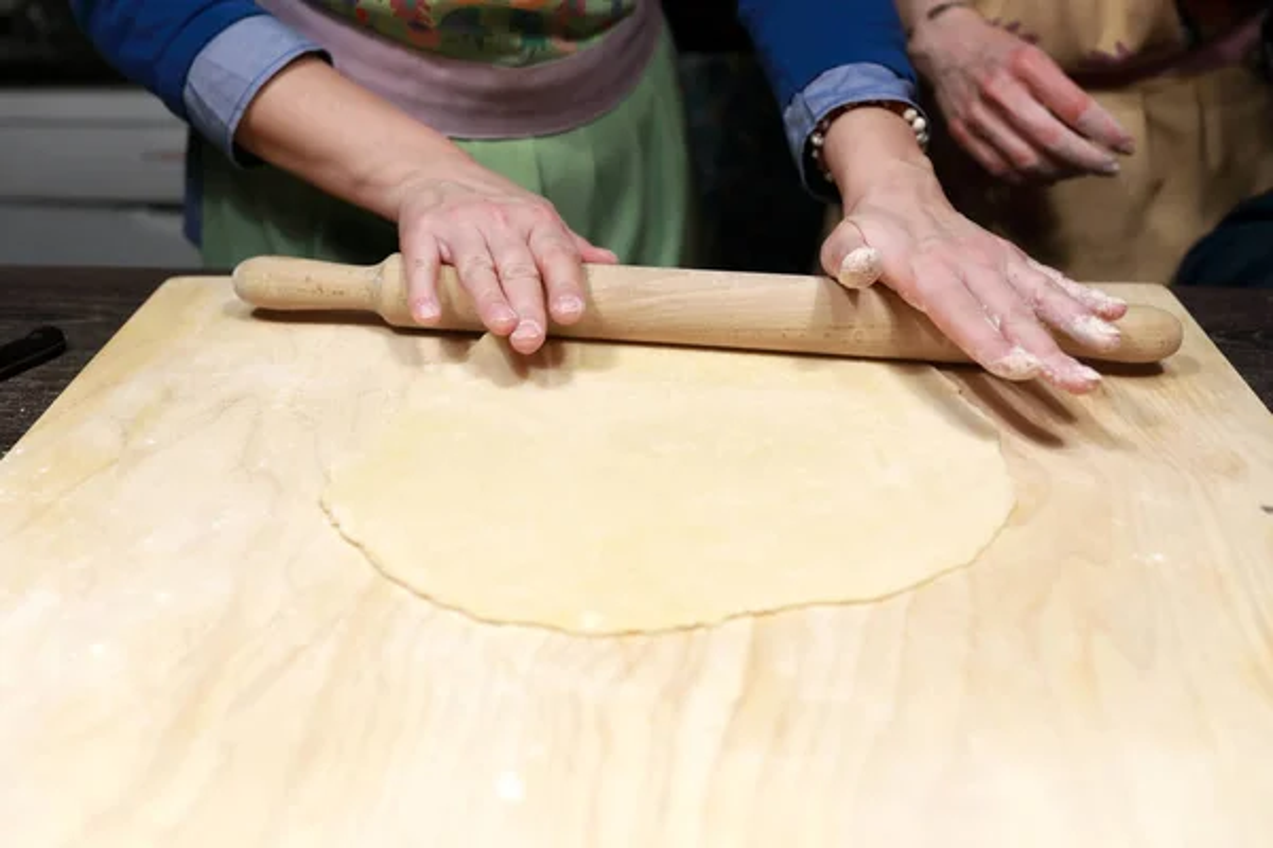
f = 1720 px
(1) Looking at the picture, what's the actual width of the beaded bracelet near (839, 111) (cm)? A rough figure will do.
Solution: About 7 centimetres
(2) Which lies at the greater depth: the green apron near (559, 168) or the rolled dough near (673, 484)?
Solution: The green apron
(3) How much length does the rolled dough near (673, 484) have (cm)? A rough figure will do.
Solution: About 31 centimetres
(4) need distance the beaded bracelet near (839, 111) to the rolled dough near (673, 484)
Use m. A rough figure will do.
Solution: About 0.31 metres
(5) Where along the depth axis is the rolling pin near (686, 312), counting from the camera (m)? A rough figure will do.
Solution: About 0.88 metres
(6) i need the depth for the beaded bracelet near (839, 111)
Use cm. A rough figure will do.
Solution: About 99 centimetres
